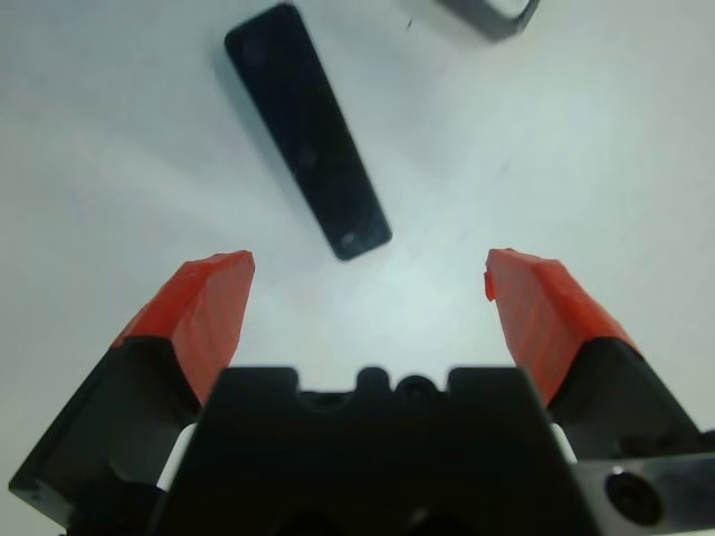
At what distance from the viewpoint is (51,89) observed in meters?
0.12

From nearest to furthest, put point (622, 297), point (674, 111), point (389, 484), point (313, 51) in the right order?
point (389, 484) < point (313, 51) < point (674, 111) < point (622, 297)

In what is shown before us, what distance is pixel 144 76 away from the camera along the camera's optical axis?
12.2 cm

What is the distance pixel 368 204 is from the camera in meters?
0.14

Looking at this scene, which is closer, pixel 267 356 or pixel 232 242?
pixel 232 242

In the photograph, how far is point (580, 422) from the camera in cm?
7.8

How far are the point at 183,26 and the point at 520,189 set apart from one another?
150 millimetres

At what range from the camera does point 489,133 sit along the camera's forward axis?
0.471 ft

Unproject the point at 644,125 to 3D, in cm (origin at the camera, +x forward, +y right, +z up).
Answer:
(14.9, 12.5, 7.4)

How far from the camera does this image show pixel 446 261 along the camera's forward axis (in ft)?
0.56

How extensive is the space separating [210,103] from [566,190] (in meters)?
0.16

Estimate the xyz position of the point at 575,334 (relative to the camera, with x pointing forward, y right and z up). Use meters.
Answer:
(0.074, 0.046, -0.010)

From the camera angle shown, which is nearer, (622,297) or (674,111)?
(674,111)

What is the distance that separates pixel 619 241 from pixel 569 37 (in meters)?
0.10

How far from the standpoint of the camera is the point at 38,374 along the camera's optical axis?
0.17m

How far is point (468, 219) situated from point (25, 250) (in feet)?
0.66

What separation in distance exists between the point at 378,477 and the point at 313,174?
0.382ft

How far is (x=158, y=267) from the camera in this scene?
6.10 inches

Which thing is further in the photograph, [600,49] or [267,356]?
[267,356]

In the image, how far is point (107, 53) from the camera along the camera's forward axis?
0.384 ft

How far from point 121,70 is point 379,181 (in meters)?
0.10

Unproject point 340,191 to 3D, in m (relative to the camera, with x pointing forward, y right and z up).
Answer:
(0.138, -0.012, 0.041)

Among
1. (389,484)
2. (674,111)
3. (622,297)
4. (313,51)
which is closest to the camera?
(389,484)
